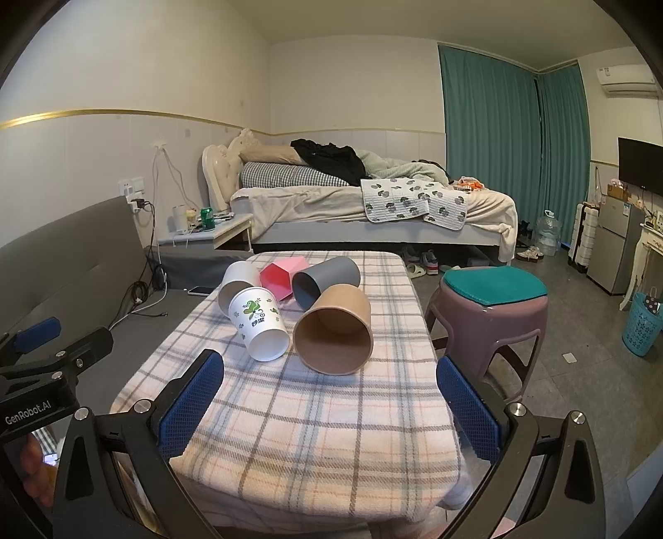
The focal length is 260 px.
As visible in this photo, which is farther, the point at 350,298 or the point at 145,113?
the point at 145,113

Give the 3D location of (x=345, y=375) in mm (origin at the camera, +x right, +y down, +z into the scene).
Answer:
(17, 109, 277)

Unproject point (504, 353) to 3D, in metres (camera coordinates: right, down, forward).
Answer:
(0.655, 0.283, 0.774)

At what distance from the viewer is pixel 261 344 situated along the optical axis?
11.34 inches

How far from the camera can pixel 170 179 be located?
117.7 centimetres

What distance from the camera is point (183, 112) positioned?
1.157m

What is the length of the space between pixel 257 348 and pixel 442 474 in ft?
0.790

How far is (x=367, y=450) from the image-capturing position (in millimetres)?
189

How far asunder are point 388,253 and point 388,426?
1.611 feet

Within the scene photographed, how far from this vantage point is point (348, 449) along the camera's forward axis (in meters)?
0.191

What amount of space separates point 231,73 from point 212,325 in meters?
2.319

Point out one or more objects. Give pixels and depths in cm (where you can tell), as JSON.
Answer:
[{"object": "brown cup", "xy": [334, 334], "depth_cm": 33.8}, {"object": "grey cup", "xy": [325, 279]}, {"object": "plaid-covered counter", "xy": [315, 431], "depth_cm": 21.1}, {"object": "leaf-print cup", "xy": [259, 324], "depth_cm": 28.9}]

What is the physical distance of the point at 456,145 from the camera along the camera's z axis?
2.539m

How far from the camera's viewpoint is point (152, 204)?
1.063 metres

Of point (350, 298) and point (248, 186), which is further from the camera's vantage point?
point (248, 186)

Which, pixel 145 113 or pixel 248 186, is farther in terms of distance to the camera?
pixel 248 186

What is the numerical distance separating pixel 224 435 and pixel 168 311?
75.7cm

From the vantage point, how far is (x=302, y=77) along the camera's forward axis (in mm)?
2337
